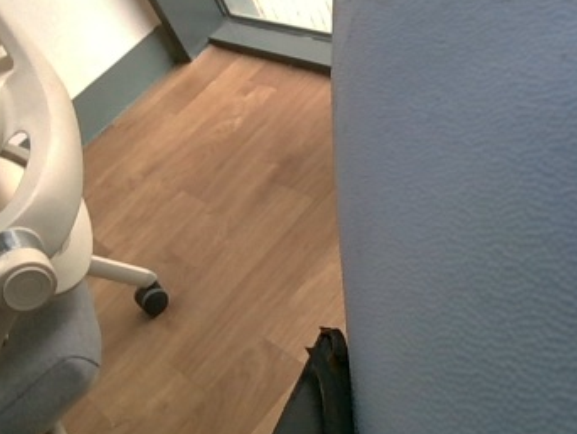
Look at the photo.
**Ranking the spot at (x=274, y=235) and the spot at (x=525, y=347) by distance from the camera, which comes out farther?
Options: the spot at (x=274, y=235) | the spot at (x=525, y=347)**
the spot at (x=274, y=235)

**Need depth of the spot at (x=458, y=292) from the camera.
Options: 122 millimetres | 68 millimetres**
68 millimetres

**How much distance separates the camera from the spot at (x=412, y=117)?
Options: 49 millimetres | 71 millimetres**
71 millimetres

**The spot at (x=542, y=291) or the spot at (x=139, y=380): which one is farther away from the camera?
Options: the spot at (x=542, y=291) | the spot at (x=139, y=380)**
the spot at (x=139, y=380)

**Distance between the spot at (x=139, y=380) and the spot at (x=458, y=292) please
Options: 1727 millimetres | 1078 millimetres | 2768 millimetres**
1078 millimetres

